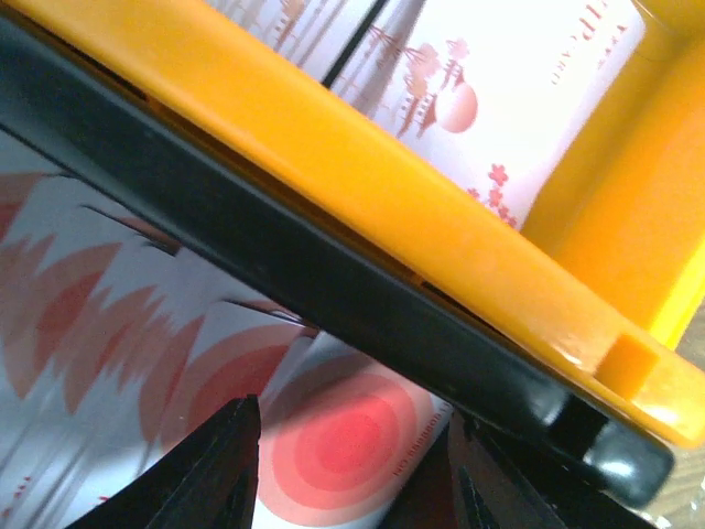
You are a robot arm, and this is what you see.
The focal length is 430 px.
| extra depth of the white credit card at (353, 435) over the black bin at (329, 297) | 0.06 m. |
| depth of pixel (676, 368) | 0.06 m. |
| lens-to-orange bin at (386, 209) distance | 0.05 m. |
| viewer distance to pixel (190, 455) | 0.07 m. |
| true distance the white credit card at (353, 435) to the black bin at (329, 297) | 0.08 m. |
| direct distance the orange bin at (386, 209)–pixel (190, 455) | 0.05 m. |
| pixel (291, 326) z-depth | 0.11 m. |
